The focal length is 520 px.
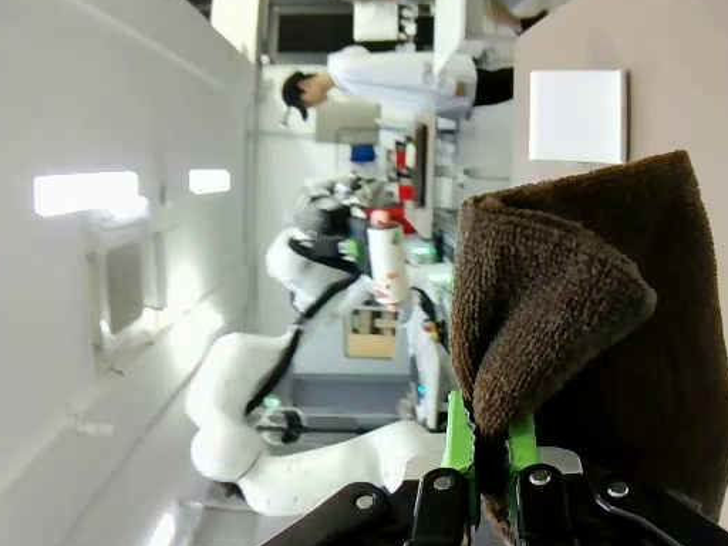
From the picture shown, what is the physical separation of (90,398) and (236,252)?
10.228 ft

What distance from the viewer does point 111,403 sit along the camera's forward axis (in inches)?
104.75

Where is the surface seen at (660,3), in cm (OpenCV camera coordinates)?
(29.3, -27.0, 40.9)

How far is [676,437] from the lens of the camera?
122mm

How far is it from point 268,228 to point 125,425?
369.6 centimetres

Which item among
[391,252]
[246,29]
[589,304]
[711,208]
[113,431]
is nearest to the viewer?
[589,304]

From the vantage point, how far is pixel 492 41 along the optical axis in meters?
1.60

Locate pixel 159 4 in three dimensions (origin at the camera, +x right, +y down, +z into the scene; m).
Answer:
(-1.437, -1.852, 3.093)

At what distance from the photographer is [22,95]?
5.930ft

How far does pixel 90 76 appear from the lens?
7.745 feet

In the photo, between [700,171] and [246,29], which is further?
[246,29]

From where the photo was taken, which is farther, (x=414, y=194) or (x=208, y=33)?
(x=208, y=33)

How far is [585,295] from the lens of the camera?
0.10m

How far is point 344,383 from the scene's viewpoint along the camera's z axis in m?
6.17

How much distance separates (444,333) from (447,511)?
7.880 ft

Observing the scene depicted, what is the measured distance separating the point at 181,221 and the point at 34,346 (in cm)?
201.2

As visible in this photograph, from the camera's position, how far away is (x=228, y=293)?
5121 millimetres

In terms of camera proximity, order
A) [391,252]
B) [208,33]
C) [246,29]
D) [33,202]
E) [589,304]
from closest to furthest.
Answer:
[589,304] → [391,252] → [33,202] → [208,33] → [246,29]

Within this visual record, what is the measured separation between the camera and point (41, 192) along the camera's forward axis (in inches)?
80.28

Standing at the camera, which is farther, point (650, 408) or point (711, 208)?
point (711, 208)

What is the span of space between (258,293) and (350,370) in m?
1.41

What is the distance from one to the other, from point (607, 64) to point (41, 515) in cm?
255.6

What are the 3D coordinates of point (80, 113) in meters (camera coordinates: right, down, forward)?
(-1.461, -0.812, 2.306)
